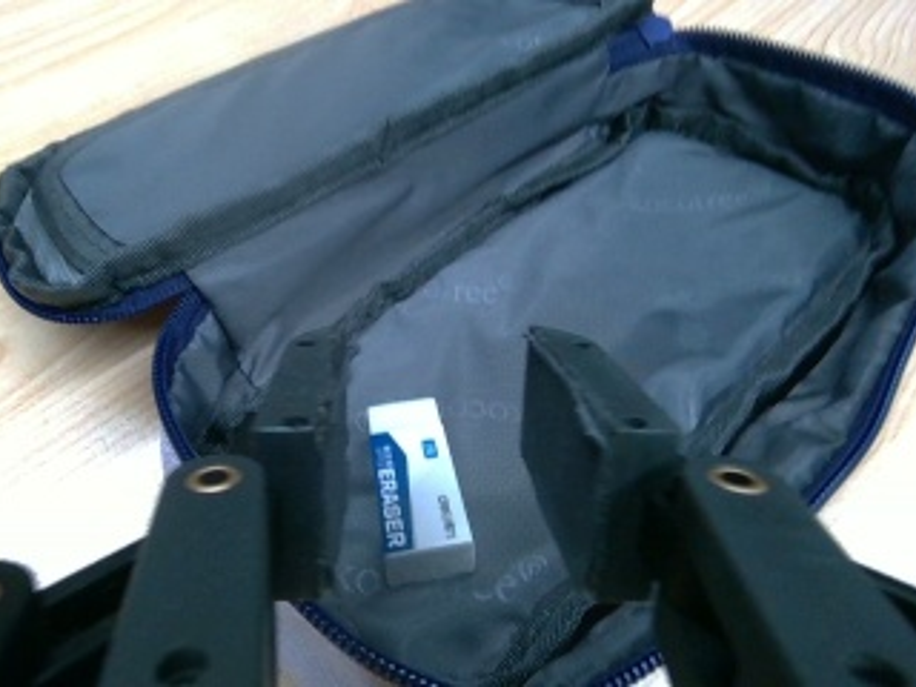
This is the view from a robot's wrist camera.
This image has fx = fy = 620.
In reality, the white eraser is 1.7 centimetres wide.
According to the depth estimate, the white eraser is 13.1 centimetres from the camera.
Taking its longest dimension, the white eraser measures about 4.1 centimetres.
